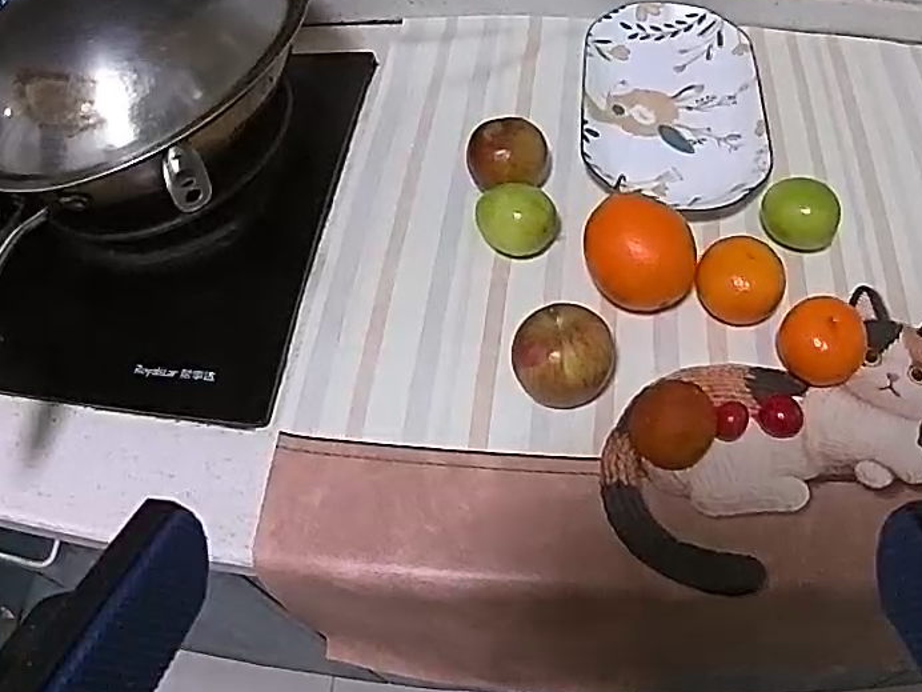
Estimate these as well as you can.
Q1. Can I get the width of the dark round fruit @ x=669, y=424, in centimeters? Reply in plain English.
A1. The span of the dark round fruit @ x=669, y=424 from edge to edge is 5.6 centimeters.

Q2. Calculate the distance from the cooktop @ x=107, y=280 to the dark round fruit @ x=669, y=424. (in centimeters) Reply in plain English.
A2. As the crow flies, the cooktop @ x=107, y=280 to the dark round fruit @ x=669, y=424 is 46.5 centimeters.

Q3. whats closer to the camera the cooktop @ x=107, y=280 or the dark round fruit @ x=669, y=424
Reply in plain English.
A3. Of the cooktop @ x=107, y=280 and the dark round fruit @ x=669, y=424, the camera is closer to the dark round fruit.

